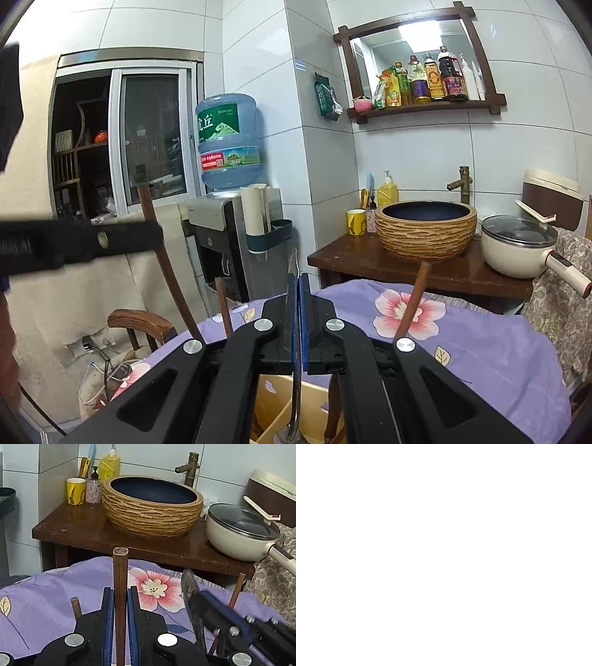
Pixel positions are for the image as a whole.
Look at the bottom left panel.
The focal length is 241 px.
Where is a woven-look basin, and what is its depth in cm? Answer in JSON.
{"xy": [152, 507], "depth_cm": 74.1}
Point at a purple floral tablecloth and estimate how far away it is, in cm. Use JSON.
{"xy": [28, 621], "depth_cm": 43.3}
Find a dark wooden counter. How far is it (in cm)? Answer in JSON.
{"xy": [83, 535], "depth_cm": 81.5}
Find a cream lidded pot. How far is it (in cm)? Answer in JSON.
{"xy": [240, 531], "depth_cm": 69.5}
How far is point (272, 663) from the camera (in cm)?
13.3
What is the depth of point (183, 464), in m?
1.080
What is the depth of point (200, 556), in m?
0.767
